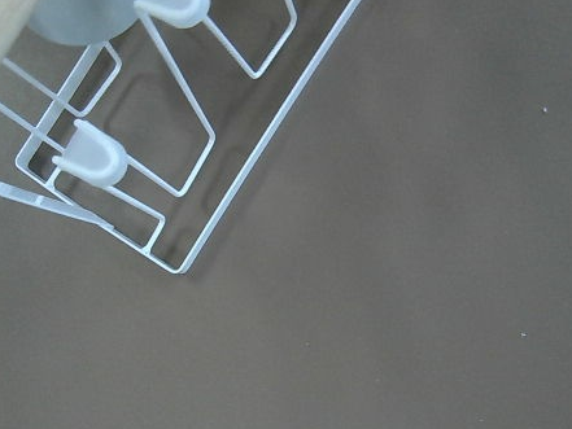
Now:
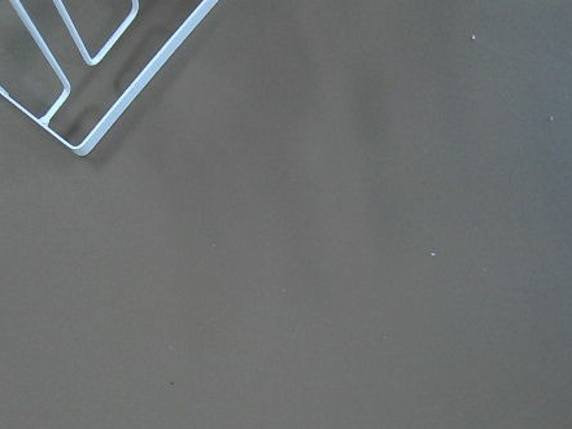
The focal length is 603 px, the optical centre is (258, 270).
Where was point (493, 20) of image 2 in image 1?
[564, 89]
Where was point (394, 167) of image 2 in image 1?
[475, 252]
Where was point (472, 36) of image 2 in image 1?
[543, 110]
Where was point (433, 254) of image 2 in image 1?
[522, 334]
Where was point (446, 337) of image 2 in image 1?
[543, 415]
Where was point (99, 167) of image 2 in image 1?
[198, 283]
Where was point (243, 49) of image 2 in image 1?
[315, 157]
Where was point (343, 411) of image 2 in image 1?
out of view
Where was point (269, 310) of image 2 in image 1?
[365, 401]
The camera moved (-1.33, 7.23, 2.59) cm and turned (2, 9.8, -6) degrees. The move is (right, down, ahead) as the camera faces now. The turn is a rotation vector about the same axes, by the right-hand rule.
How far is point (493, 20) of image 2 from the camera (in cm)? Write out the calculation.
In image 1: (564, 89)
Lens distortion: small
Without the rotation = (564, 89) rotated by (-2, -9.8, 6) degrees = (456, 148)
Shift in y = 148 − 20 = 128 px
Pixels from centre = 148 − 270 = -122 px
Depth = (focal length × move down − pixels from centre × move ahead) ÷ shift = (603 × 7.23 − (-122) × 2.59) ÷ 128 = (4359.69 − (-315.98)) ÷ 128 = 4675.67 ÷ 128 = 36.5 cm
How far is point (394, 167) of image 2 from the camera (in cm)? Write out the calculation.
In image 1: (475, 252)
Lens distortion: small
Without the rotation = (475, 252) rotated by (-2, -9.8, 6) degrees = (364, 290)
Shift in y = 290 − 167 = 123 px
Pixels from centre = 290 − 270 = 20 px
Depth = (focal length × move down − pixels from centre × move ahead) ÷ shift = (603 × 7.23 − 20 × 2.59) ÷ 123 = (4359.69 − 51.8) ÷ 123 = 4307.89 ÷ 123 = 35.0 cm
